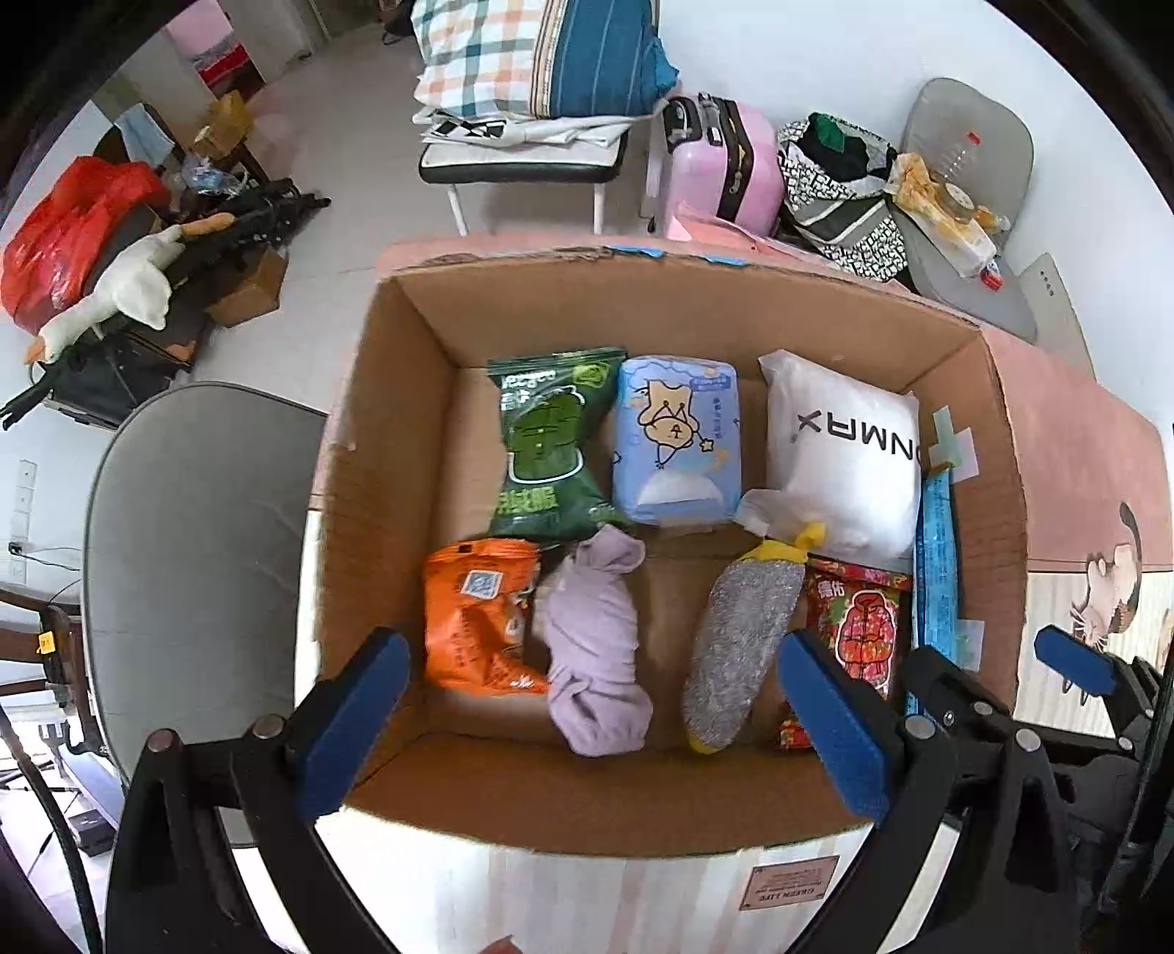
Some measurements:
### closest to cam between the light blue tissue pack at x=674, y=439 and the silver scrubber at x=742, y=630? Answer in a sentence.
Of the light blue tissue pack at x=674, y=439 and the silver scrubber at x=742, y=630, the lower depth value goes to the silver scrubber.

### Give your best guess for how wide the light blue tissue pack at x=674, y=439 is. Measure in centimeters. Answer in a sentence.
Edge to edge, the light blue tissue pack at x=674, y=439 spans 7.3 cm.

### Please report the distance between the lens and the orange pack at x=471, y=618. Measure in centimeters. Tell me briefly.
The orange pack at x=471, y=618 sits 20.8 cm from the camera.

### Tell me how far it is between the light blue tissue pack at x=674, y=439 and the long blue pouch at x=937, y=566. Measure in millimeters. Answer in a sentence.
Measured point to point, the light blue tissue pack at x=674, y=439 and the long blue pouch at x=937, y=566 are 178 mm apart.

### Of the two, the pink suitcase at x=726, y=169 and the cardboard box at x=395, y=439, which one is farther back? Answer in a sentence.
Comparing how far the pink suitcase at x=726, y=169 and the cardboard box at x=395, y=439 are from the camera, the farther is the pink suitcase.

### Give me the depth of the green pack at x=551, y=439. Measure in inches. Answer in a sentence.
The camera sees the green pack at x=551, y=439 at a depth of 9.0 in.

